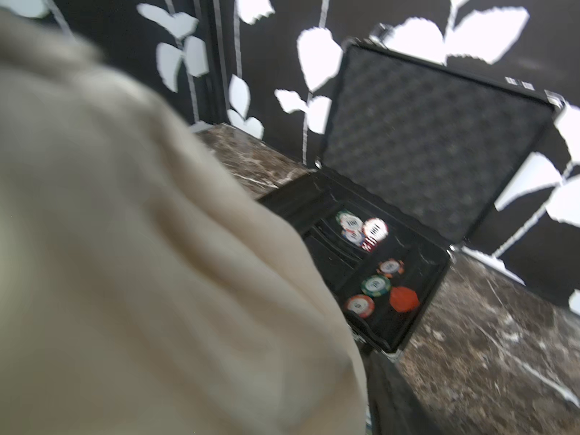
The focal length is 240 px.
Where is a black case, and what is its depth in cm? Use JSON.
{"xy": [432, 135], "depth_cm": 35.5}
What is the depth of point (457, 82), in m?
0.315
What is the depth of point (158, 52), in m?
0.525
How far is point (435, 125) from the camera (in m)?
0.347
